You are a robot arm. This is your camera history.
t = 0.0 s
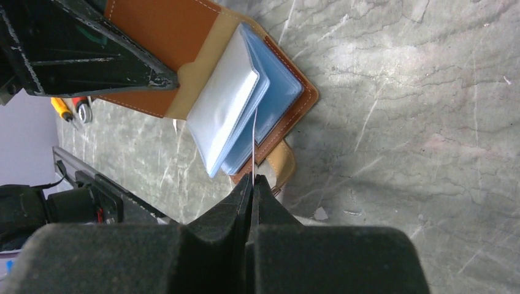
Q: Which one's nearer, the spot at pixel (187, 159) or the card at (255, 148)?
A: Looks like the card at (255, 148).
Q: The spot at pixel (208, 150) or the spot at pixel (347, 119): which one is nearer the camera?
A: The spot at pixel (347, 119).
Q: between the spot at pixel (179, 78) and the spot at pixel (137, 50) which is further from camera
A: The spot at pixel (179, 78) is farther.
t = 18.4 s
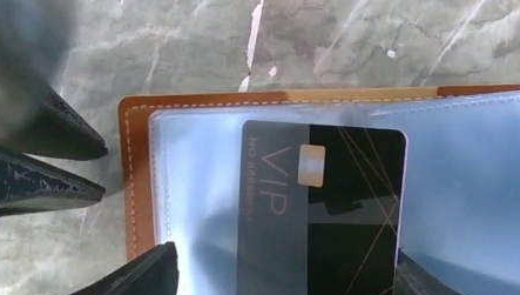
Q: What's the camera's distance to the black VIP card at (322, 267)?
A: The depth is 13.8 centimetres.
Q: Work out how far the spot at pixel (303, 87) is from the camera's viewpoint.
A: Looks like 16.0 centimetres.
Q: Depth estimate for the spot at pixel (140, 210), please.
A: Looks like 17.6 centimetres.
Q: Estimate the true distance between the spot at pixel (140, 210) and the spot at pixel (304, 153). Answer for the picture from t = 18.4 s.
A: Roughly 6.7 centimetres in a straight line.
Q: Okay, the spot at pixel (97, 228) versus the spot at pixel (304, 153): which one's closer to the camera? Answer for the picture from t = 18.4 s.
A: That would be the spot at pixel (304, 153).
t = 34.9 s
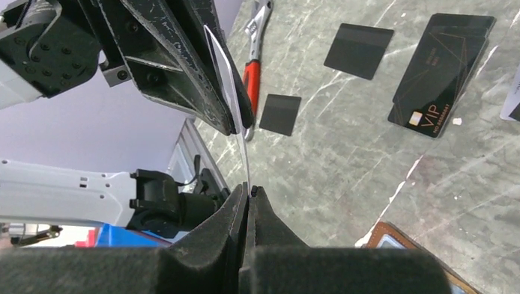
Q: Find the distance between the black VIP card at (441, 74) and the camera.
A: It's 27.1 centimetres away.
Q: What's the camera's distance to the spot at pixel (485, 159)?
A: Around 23.3 centimetres.
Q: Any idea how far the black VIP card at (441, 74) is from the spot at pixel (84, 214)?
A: About 43.4 centimetres apart.
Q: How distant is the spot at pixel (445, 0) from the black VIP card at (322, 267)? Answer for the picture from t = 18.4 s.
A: My estimate is 8.4 centimetres.
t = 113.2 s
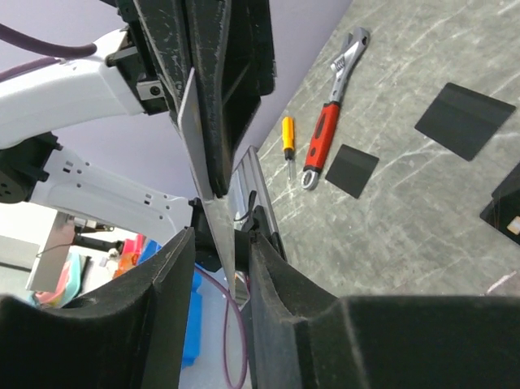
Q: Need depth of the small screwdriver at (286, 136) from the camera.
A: 61.8 centimetres.
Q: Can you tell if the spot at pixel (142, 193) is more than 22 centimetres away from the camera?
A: Yes
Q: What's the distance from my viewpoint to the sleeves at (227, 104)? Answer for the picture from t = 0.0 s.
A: About 16.8 centimetres.
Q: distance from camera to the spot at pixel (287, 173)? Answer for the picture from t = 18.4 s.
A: About 14.4 centimetres.
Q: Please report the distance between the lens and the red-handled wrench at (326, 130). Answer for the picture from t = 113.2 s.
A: Around 51.4 centimetres.
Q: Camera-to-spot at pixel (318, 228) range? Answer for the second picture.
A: That's 13.8 centimetres.
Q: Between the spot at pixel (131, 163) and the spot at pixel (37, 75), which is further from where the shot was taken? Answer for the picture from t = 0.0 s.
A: The spot at pixel (131, 163) is more distant.
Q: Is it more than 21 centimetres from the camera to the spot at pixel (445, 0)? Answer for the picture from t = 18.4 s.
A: No
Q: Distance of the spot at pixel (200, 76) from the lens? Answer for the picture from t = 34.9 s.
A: 14.4 centimetres, roughly.
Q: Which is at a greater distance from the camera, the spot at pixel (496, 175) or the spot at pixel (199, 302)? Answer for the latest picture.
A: The spot at pixel (199, 302) is the farther one.
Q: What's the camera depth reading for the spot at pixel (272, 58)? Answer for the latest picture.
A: Its depth is about 18.5 centimetres.
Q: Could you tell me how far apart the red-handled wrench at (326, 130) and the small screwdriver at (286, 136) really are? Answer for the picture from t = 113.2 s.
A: Estimated: 11.6 centimetres.
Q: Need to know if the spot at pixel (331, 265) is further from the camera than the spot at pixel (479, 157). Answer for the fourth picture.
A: Yes
